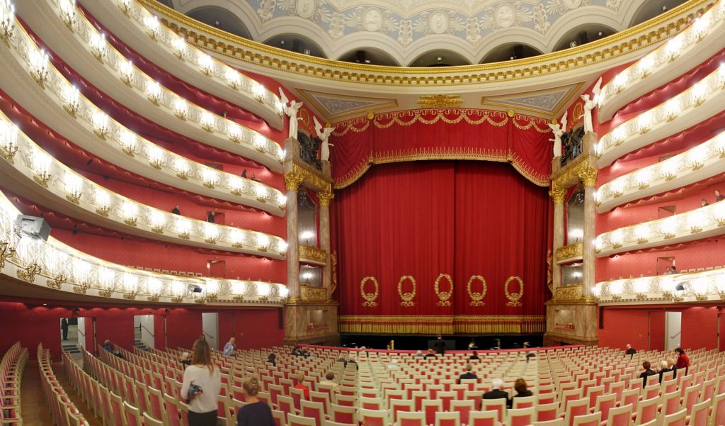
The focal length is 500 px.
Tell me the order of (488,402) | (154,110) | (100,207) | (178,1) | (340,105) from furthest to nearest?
(340,105) > (178,1) > (154,110) > (100,207) > (488,402)

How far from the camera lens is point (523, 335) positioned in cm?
2298

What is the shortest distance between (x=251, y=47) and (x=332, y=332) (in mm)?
12571

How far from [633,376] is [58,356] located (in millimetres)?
15470

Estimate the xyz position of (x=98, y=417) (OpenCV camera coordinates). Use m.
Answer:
(-3.57, 2.76, 6.84)

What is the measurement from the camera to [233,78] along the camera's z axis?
63.3 ft

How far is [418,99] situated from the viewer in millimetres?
23328

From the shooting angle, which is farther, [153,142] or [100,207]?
[153,142]

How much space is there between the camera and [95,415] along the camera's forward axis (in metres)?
6.70

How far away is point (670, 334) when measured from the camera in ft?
62.7

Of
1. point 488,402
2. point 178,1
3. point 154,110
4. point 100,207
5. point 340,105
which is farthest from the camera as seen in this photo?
point 340,105

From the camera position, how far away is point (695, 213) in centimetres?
1491

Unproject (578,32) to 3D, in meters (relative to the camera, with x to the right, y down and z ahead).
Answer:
(9.33, -7.82, 21.86)

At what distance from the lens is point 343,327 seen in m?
23.6

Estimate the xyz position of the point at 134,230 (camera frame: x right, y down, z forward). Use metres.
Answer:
(-6.83, 0.53, 15.15)

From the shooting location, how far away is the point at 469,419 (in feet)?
16.9

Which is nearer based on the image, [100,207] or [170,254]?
[100,207]

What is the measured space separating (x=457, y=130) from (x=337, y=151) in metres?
5.79

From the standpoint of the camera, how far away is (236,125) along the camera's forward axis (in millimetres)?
19359

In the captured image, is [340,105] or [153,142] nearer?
[153,142]

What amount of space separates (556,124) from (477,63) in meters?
4.65

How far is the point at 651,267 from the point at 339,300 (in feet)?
43.3

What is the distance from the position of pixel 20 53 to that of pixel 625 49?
19279 millimetres
